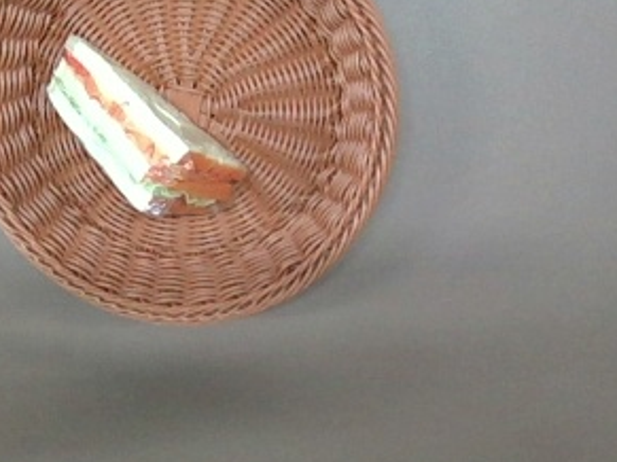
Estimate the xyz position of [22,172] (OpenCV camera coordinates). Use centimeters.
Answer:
(-20.3, -4.1, 57.9)

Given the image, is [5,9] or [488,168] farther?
[488,168]

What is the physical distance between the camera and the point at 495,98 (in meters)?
0.604

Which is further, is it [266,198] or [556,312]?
[556,312]

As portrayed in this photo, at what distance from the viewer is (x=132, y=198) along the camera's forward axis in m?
0.490

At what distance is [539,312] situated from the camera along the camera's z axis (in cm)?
63.9

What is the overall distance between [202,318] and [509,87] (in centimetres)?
27.7

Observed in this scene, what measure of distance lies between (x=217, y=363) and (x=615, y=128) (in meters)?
0.348

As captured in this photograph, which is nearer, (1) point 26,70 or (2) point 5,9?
(2) point 5,9

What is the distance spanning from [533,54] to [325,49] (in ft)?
0.495

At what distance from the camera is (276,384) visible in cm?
64.5

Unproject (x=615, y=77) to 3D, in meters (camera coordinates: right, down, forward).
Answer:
(0.222, -0.111, 0.603)

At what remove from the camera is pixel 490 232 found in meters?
0.625

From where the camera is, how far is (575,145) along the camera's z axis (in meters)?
0.613

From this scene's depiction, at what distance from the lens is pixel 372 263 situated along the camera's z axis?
0.627 metres

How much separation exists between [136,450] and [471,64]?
0.395 m

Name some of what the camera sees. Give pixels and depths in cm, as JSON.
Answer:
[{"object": "sandwich", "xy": [145, 132], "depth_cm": 49.6}]

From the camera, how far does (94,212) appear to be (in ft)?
1.979
